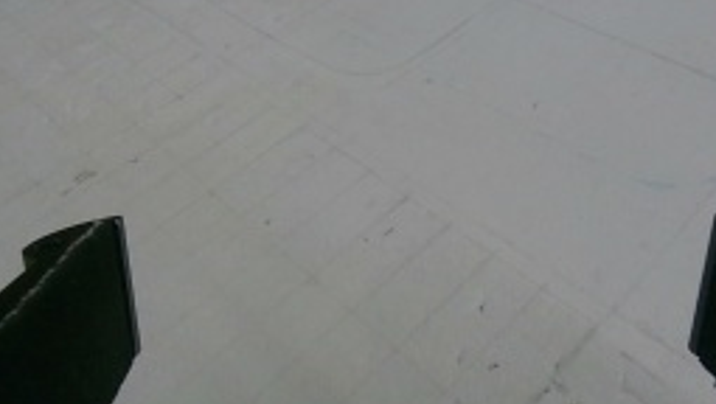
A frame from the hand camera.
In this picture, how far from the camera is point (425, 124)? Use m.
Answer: 0.250 m.
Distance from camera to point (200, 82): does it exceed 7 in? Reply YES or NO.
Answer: YES.
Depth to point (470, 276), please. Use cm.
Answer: 20.0 cm.
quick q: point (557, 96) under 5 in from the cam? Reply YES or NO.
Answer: NO.
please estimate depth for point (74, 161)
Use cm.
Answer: 25.2 cm.
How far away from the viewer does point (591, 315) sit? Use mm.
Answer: 187 mm.
